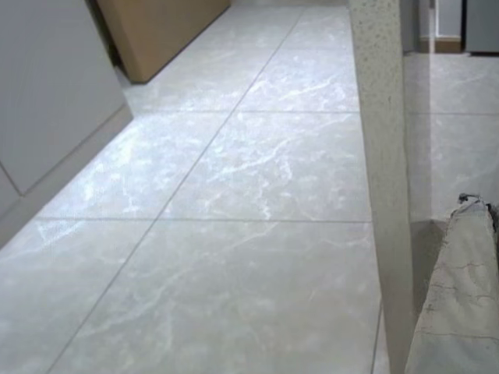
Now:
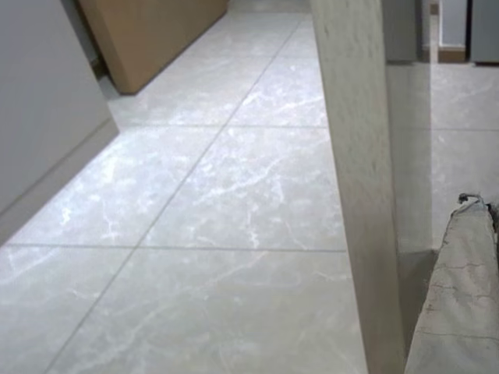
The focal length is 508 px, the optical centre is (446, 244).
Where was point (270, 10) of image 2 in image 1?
[272, 5]
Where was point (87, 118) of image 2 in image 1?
[104, 105]
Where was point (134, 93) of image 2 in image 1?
[145, 83]
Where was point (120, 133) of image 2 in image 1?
[134, 119]
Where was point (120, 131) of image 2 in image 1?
[134, 116]
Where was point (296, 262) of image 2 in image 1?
[306, 232]
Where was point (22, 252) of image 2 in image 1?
[50, 225]
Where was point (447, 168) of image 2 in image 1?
[444, 148]
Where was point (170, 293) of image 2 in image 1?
[190, 258]
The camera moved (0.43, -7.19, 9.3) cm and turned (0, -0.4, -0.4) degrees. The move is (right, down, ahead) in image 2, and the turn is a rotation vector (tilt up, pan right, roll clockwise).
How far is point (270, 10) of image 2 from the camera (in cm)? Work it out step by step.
Same point in image 1: (272, 5)
Lens distortion: small
With the camera's turn undone = (272, 5) rotated by (0, 0.4, 0.4) degrees = (278, 4)
Disparity in x = 278 − 270 = 8 px, too small to triangulate
Depth by eye ≈ 248.2 cm
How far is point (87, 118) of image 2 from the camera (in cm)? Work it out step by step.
Same point in image 1: (104, 105)
Lens distortion: too large to triangulate
Depth by eye ≈ 139.5 cm
